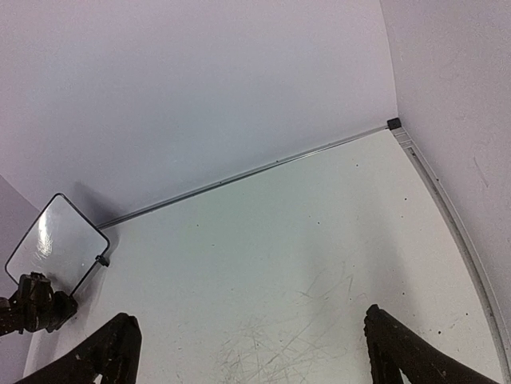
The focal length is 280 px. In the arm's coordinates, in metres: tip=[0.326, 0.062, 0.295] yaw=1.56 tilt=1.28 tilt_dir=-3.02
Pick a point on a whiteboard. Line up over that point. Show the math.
Whiteboard: at (249, 280)
Spot straight below the gripper: (346, 381)
Offset right in the picture ≈ -0.138 m
Offset up in the picture ≈ 0.190 m
Picture right, in the arm's axes = (cos(yaw), sin(yaw)) = (cos(1.56), sin(1.56)) = (0.011, 1.000)
Picture up, in the arm's axes = (-sin(yaw), cos(yaw)) = (-1.000, 0.011)
Move = offset right · picture right + offset up · picture up = -0.138 · (0.011, 1.000) + 0.190 · (-1.000, 0.011) = (-0.192, -0.136) m
Target = tip + move = (0.326, 0.062) + (-0.192, -0.136) = (0.134, -0.074) m
Length of the move = √((-0.192)² + (-0.136)²) = 0.235 m
Lined up to begin with (within 0.02 m)? 0.235 ≥ 0.02, so no
